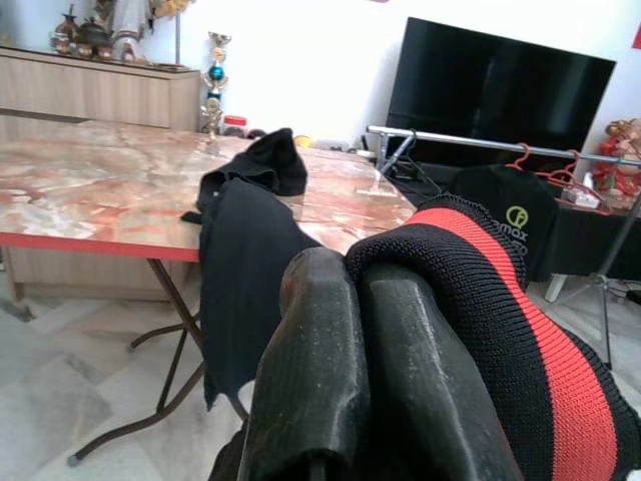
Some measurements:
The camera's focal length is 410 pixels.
The difference in camera distance, the surface at column 386, row 137 minus the surface at column 266, row 252, is 0.74 meters.
The surface at column 78, row 60 is at a depth of 1.19 meters.
From where the picture was taken, the surface at column 30, row 195 is about 0.61 meters away.
From the lens, the surface at column 242, row 378 is about 0.55 meters away.
